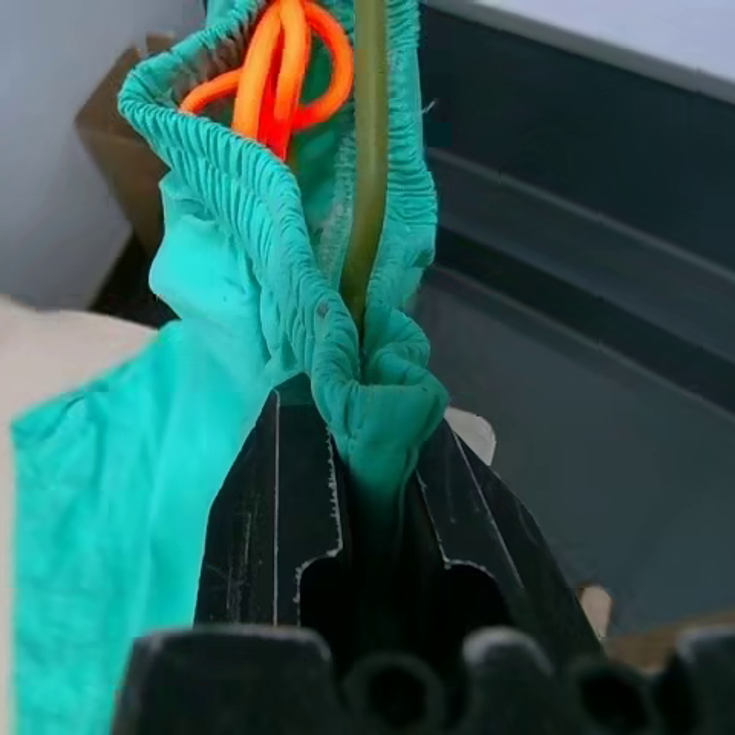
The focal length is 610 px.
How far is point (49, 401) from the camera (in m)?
0.364
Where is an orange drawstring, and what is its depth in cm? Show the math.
Position in the image: (282, 62)
Opposite edges: (245, 52), (322, 122)
Apparent size = √((322 − 245)² + (122 − 52)²) = 104 px
True size ≈ 2.0 cm
Distance from the camera = focal length × true size ÷ apparent size = 610 × 2.0 ÷ 104 = 11.7 cm
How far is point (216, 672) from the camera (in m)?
0.048
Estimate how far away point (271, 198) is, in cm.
9.5
